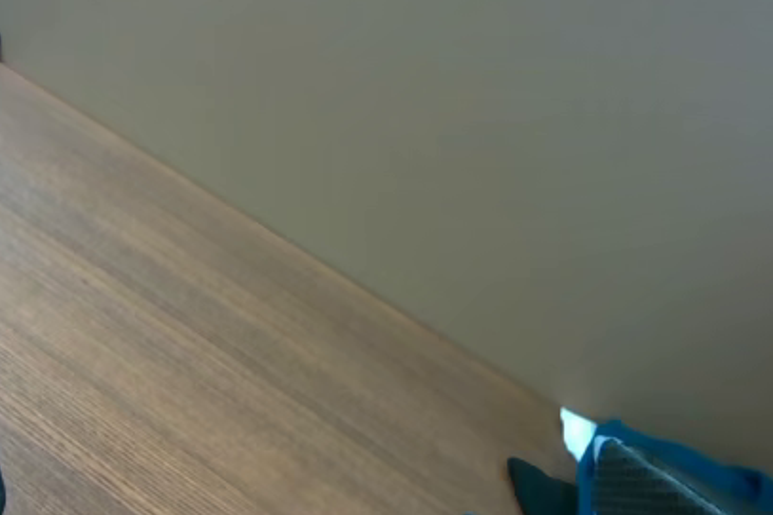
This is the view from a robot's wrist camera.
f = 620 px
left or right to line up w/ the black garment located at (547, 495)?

right

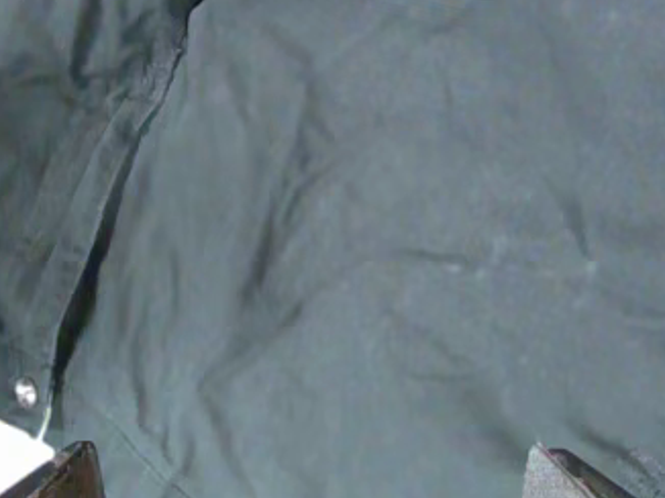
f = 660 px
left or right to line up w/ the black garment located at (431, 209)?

right

